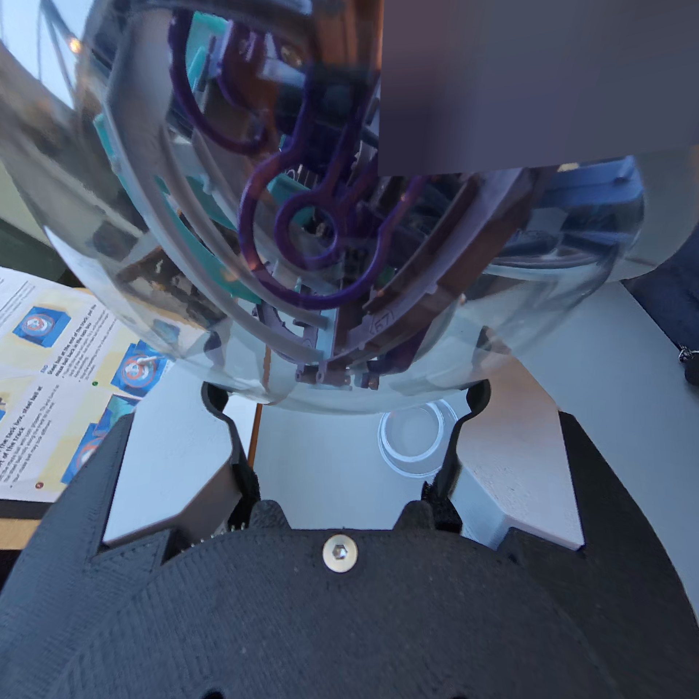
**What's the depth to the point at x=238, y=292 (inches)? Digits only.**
2.5

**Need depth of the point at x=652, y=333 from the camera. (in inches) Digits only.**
12.0

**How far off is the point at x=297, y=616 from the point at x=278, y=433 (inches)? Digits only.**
19.8

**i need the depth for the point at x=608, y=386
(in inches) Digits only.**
11.9

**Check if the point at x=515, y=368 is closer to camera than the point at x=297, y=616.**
No

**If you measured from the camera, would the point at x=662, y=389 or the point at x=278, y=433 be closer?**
point at x=662, y=389

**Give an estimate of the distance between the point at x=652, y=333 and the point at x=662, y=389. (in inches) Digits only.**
2.5

